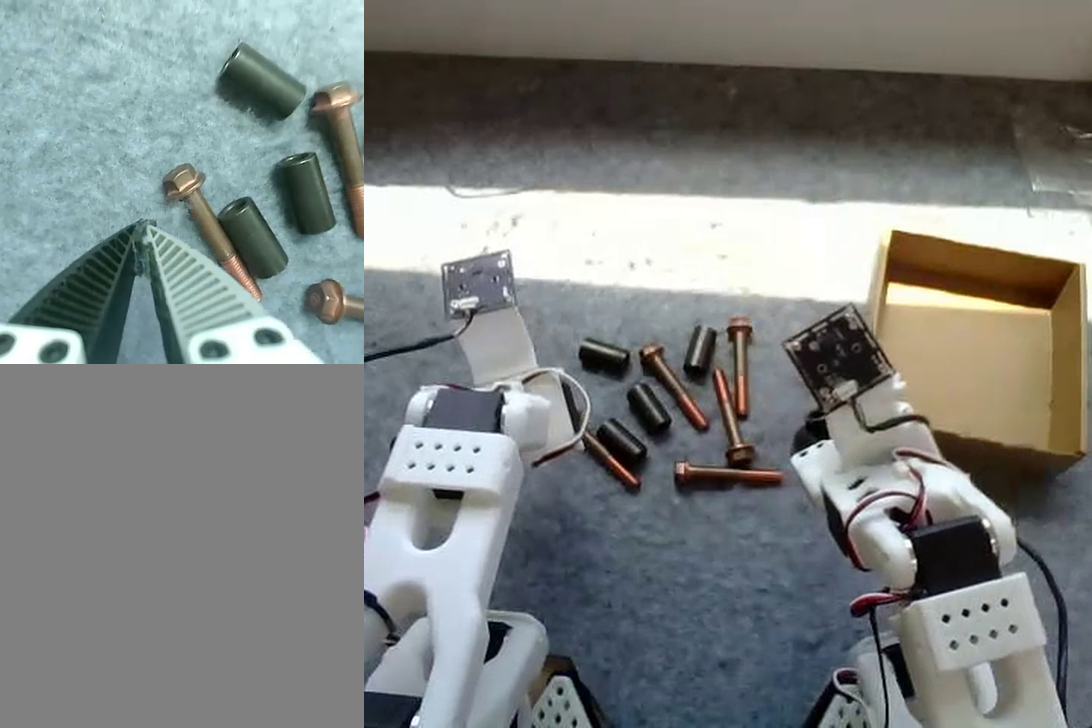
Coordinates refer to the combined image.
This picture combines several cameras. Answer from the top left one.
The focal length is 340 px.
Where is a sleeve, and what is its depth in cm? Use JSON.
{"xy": [254, 236], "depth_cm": 15.0}
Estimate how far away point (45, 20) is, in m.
0.147
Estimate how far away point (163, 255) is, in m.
0.108
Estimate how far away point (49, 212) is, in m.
0.156
